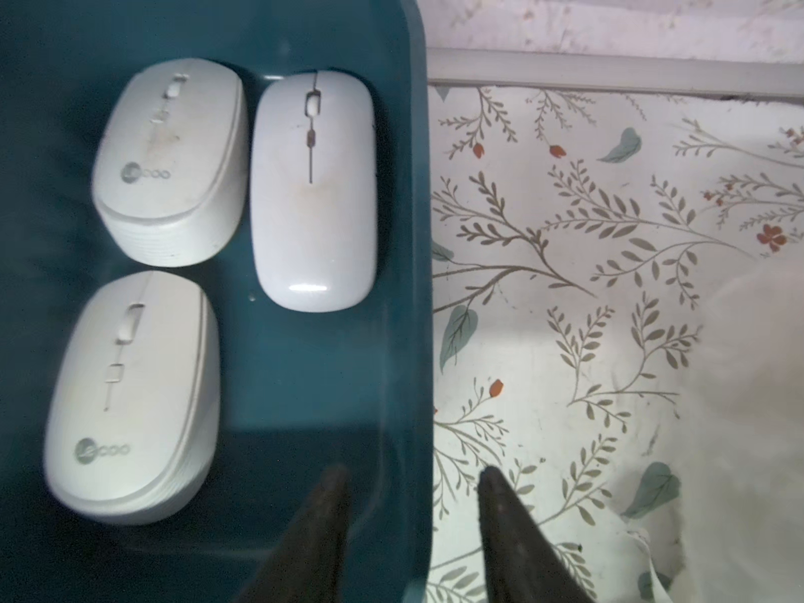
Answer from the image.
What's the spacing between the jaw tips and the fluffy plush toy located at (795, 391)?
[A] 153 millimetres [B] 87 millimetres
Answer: B
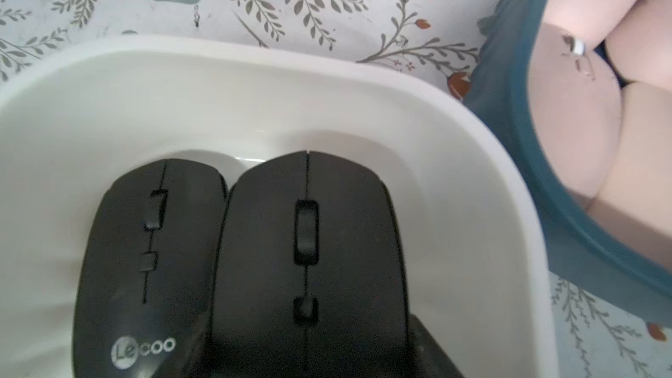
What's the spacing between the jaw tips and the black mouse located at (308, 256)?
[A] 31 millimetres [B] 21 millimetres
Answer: A
